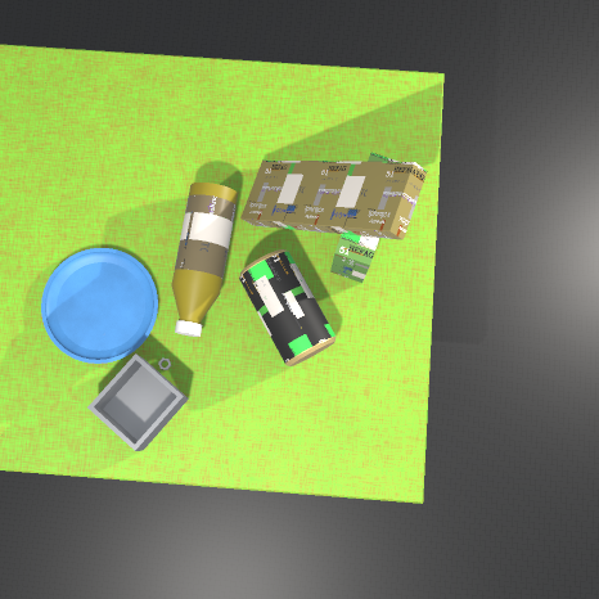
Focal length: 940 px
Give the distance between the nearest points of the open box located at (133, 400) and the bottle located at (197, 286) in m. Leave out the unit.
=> 0.047
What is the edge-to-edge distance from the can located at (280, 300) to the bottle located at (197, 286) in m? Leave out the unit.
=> 0.019
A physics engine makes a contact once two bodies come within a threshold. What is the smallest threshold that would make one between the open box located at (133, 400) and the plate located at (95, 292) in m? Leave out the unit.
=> 0.012
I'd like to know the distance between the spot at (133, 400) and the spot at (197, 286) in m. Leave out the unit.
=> 0.158
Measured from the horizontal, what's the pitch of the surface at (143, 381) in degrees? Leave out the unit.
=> 0
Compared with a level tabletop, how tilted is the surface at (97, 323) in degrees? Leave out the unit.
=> 0
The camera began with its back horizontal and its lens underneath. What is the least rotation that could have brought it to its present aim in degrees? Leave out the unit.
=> 9
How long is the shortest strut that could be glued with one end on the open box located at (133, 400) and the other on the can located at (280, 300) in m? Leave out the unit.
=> 0.117
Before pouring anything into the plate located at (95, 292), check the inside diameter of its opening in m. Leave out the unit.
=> 0.129
